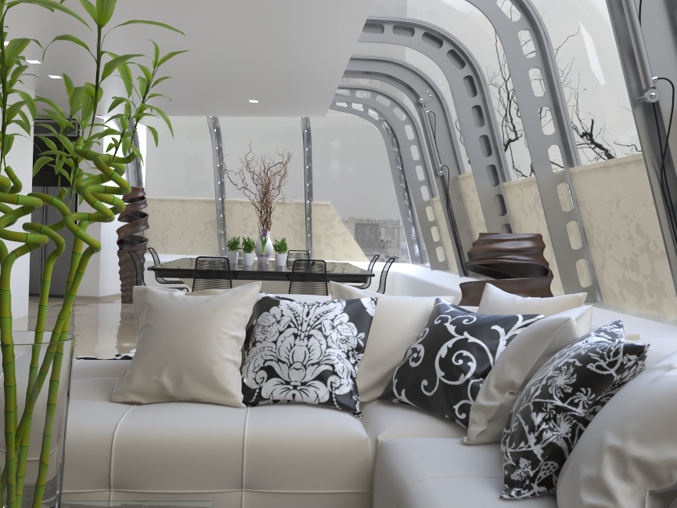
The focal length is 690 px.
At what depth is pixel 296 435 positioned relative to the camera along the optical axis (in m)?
2.52

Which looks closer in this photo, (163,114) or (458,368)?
(163,114)

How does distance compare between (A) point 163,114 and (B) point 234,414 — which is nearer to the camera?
(A) point 163,114

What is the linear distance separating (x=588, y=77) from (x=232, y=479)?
3.61 m

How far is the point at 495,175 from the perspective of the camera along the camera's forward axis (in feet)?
22.4

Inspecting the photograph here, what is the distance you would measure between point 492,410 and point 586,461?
0.72m

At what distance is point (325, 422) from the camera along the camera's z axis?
2.61 metres

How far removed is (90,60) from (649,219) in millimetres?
5657

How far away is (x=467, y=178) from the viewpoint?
779 centimetres

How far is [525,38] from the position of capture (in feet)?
17.9

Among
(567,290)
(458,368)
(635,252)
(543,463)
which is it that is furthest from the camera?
(567,290)

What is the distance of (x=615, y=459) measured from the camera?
5.02 ft

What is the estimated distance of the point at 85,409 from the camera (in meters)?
2.65

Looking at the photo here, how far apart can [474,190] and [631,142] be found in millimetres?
3308

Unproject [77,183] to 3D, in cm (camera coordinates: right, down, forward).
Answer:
(-57, -16, 152)

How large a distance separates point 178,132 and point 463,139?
255 inches

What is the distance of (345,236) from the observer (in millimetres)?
11879

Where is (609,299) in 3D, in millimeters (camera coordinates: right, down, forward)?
(1992, 336, 5111)

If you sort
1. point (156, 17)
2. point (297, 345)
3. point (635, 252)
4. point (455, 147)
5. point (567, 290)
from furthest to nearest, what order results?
point (455, 147), point (156, 17), point (567, 290), point (635, 252), point (297, 345)

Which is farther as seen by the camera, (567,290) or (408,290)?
(408,290)

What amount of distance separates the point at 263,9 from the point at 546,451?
438 cm

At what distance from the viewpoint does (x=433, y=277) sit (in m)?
9.00

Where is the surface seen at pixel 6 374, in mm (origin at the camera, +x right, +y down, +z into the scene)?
(-667, 241, 1402)
